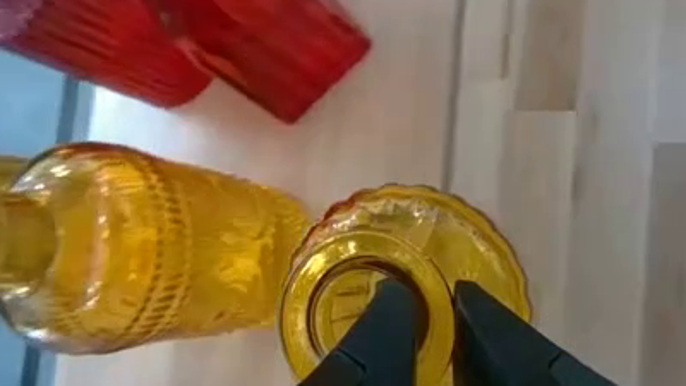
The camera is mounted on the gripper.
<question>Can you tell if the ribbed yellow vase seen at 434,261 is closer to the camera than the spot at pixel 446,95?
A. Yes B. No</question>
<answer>A. Yes</answer>
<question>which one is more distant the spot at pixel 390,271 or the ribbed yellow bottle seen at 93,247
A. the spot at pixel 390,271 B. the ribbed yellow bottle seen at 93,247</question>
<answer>B. the ribbed yellow bottle seen at 93,247</answer>
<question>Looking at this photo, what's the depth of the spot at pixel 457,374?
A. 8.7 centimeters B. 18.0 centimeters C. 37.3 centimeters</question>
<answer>A. 8.7 centimeters</answer>
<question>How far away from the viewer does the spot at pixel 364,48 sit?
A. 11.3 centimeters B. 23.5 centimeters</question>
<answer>B. 23.5 centimeters</answer>
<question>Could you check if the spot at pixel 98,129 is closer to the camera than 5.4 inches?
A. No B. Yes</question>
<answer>A. No</answer>
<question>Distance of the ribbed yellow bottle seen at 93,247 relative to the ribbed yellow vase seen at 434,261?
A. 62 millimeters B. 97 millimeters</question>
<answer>B. 97 millimeters</answer>
